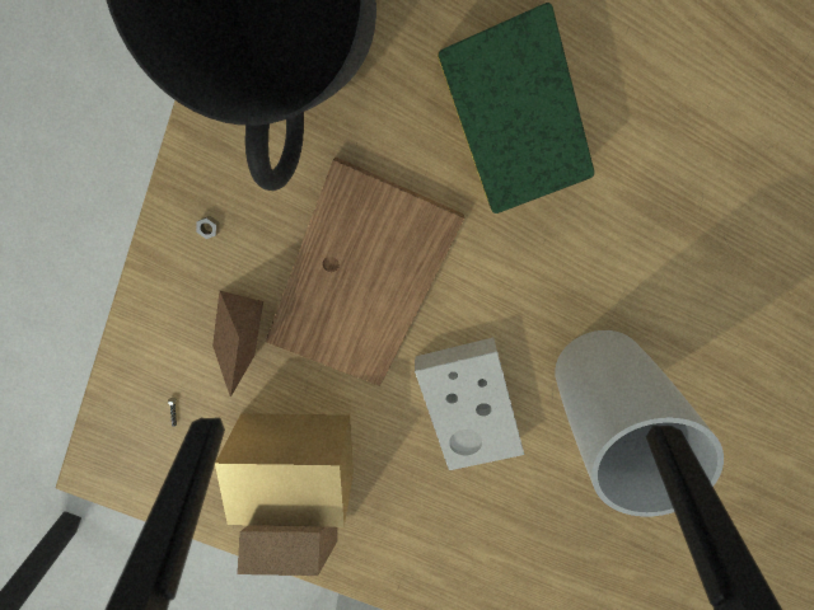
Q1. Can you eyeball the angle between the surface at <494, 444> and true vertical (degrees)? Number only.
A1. 90

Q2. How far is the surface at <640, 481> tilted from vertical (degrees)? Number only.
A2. 0

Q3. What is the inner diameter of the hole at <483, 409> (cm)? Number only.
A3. 1.2

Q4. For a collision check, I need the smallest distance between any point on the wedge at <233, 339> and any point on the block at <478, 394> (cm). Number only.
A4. 11.8

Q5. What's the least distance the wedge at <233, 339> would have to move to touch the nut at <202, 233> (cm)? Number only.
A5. 4.1

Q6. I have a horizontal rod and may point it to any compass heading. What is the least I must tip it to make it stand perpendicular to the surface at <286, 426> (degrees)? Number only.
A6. 0

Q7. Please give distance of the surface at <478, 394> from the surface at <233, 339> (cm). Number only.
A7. 17.7

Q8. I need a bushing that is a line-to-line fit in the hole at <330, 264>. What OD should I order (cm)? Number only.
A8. 1.1

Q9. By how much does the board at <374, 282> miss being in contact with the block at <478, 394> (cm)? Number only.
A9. 1.6

